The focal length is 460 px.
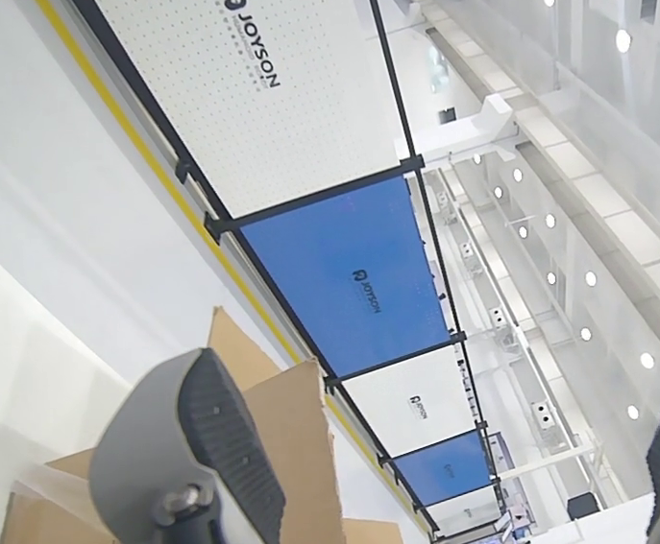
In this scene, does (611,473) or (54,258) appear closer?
(54,258)

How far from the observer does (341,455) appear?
11.543ft

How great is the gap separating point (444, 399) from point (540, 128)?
961.2 centimetres

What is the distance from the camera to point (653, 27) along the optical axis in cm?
778.6

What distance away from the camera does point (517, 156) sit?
37.784 ft

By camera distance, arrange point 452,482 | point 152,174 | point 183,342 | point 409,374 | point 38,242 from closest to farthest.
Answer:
point 38,242, point 183,342, point 152,174, point 409,374, point 452,482

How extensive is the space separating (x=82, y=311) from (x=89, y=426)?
1.157 meters

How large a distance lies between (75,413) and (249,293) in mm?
2438

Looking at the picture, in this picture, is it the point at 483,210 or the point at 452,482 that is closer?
the point at 452,482

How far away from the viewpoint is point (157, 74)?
2.310 meters

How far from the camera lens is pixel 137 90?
7.736 ft

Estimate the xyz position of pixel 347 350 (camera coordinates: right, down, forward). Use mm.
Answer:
(118, 576, 3472)

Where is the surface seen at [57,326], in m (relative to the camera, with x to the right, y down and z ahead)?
(-0.277, 0.059, 0.542)

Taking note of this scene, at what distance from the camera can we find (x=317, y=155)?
2.567 m

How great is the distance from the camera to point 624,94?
9101 mm

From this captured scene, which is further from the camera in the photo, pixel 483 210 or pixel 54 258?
pixel 483 210

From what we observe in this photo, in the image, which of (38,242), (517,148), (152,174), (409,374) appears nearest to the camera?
(38,242)

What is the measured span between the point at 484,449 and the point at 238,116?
4034 mm

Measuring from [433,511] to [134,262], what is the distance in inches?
207.87

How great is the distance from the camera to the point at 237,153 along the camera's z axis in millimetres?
2545

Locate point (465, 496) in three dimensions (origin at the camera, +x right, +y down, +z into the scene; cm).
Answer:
(168.8, 291.5, 544.2)

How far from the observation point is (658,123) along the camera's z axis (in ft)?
27.499

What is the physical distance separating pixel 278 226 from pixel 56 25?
47.31 inches
